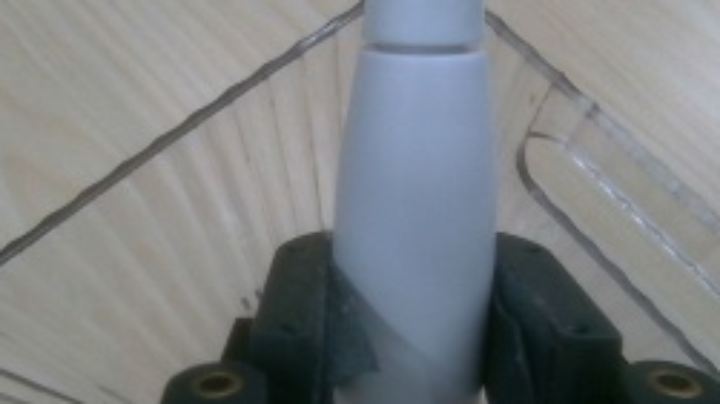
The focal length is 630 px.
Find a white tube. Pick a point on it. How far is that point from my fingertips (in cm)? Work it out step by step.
Where the fingertips would meet: at (398, 276), depth ≈ 11.2 cm
White tube: at (414, 176), depth ≈ 8.1 cm
Forward = object depth - fingertip depth = 8.1 - 11.2 = -3.1 cm
Right of the fingertips ≈ 0.0 cm
Down from the fingertips ≈ -1.5 cm
Straight-line distance = √(forward² + right² + down²) = √((-3.1)² + 0.0² + (-1.5)²) = 3.4 cm
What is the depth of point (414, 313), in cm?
8.6
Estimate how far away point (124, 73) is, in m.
0.230
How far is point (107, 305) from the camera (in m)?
0.194
